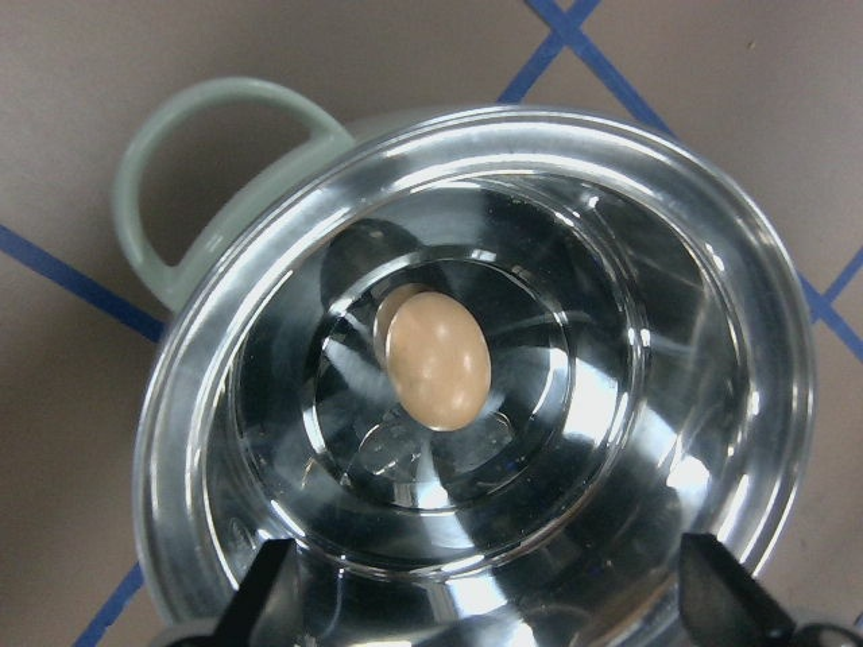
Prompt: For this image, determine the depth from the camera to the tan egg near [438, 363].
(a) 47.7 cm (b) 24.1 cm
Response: (b) 24.1 cm

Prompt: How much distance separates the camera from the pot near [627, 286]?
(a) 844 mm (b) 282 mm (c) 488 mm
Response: (b) 282 mm

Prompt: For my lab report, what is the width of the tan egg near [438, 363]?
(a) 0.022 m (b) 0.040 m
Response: (b) 0.040 m

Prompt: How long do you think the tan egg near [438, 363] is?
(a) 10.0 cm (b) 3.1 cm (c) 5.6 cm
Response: (c) 5.6 cm

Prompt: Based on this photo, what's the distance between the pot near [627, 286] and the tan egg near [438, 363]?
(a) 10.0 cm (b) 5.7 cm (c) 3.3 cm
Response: (a) 10.0 cm

